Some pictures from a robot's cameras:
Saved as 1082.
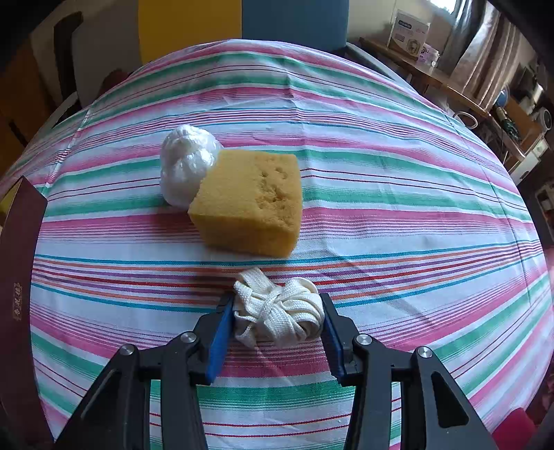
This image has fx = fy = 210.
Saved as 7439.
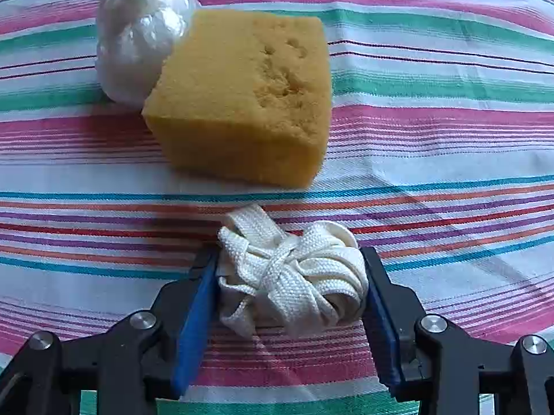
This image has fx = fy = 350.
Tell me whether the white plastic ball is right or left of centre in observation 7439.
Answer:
left
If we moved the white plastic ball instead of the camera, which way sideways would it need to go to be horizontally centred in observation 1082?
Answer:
right
